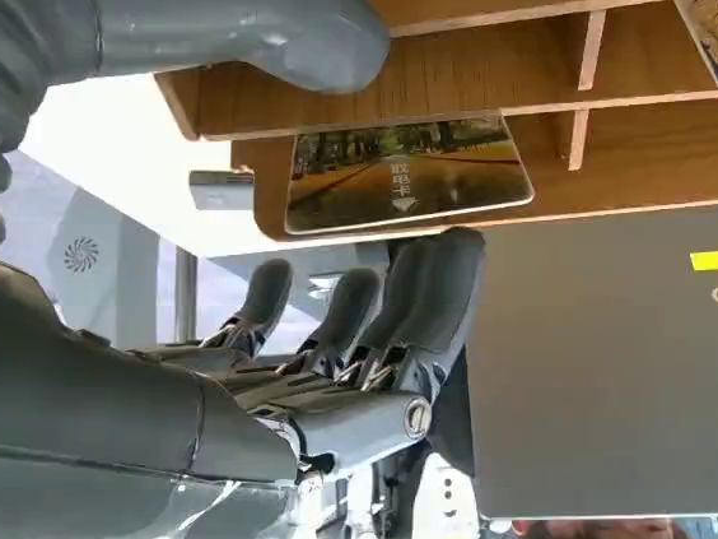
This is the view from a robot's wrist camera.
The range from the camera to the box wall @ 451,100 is 13.6cm.
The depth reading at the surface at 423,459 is 193.4cm.
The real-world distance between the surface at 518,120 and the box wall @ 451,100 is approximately 4.0cm.
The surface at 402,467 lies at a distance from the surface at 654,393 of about 182.5cm.
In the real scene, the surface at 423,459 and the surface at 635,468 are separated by 174.8cm, point to point.
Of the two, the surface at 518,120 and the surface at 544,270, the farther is the surface at 544,270.
